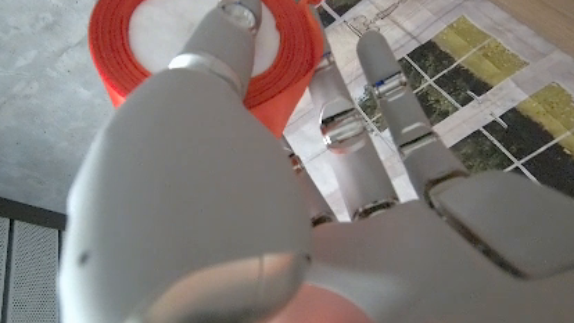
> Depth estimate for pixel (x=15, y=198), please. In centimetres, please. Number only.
114.1
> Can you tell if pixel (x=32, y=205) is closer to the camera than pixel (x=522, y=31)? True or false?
False.
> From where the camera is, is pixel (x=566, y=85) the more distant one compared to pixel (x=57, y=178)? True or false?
False.
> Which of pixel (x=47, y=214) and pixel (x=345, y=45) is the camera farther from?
pixel (x=47, y=214)
